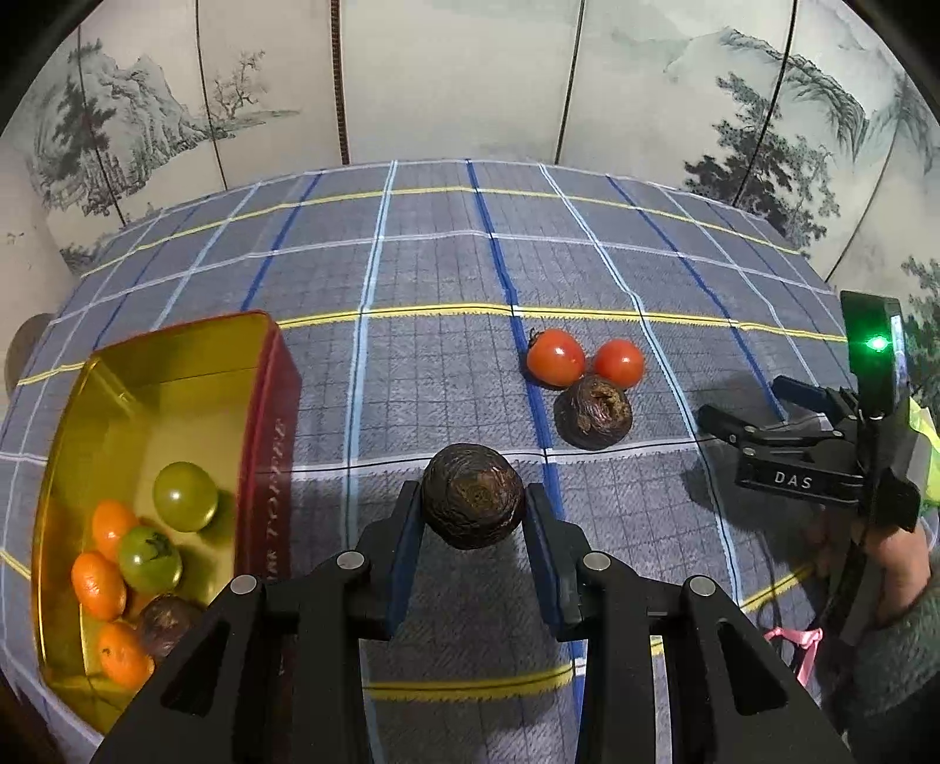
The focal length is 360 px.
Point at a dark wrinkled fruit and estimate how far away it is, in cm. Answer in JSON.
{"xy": [471, 492], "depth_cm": 10.5}
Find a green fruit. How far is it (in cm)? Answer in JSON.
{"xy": [184, 492], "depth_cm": 12.7}
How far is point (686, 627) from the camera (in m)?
0.054
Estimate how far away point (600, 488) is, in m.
0.174
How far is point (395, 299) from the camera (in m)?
0.246
